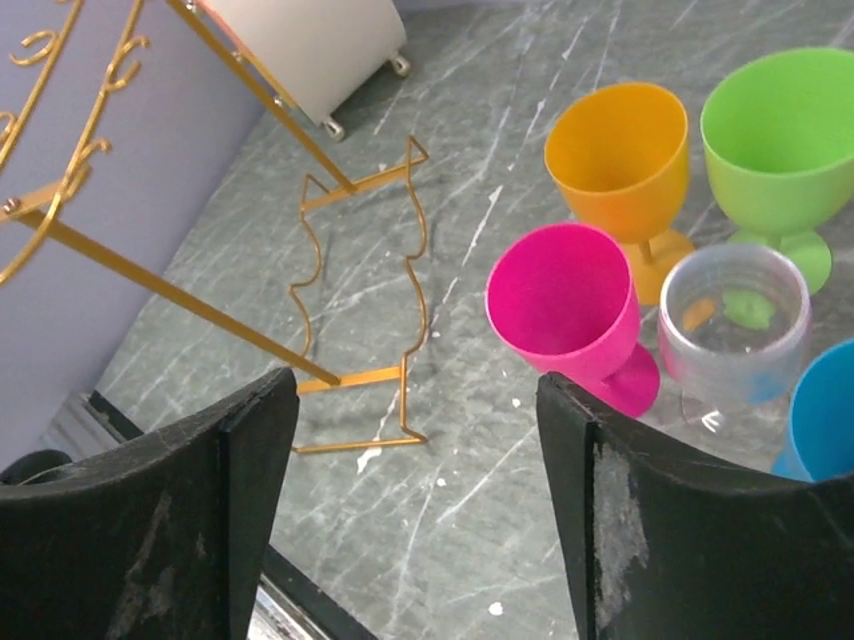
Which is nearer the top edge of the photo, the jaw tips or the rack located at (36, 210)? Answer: the rack located at (36, 210)
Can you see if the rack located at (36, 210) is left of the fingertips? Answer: yes
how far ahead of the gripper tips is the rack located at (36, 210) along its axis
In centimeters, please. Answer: 12.2 centimeters
